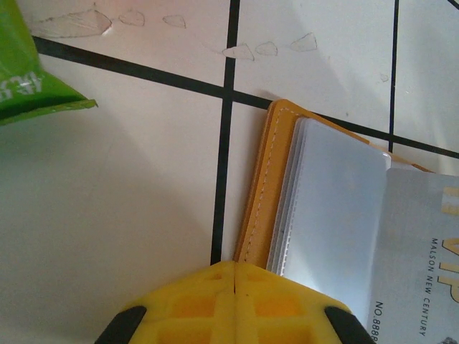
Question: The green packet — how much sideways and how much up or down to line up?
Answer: left 1.6 inches, up 2.4 inches

